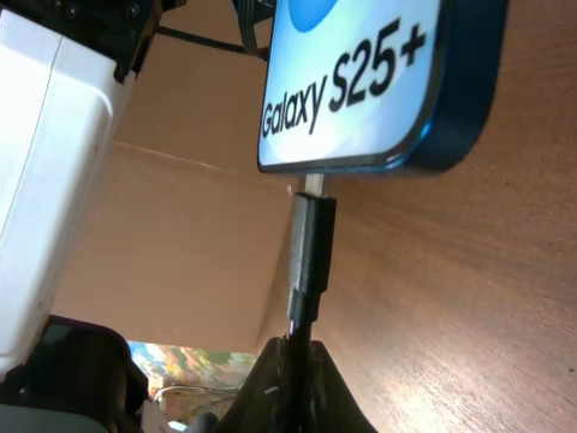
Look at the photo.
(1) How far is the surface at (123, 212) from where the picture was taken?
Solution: Roughly 76.6cm.
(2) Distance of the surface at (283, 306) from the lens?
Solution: Roughly 78.8cm.
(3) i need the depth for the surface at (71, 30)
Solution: Roughly 17.4cm.
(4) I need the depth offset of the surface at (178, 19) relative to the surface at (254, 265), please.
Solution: Roughly -11.8cm.
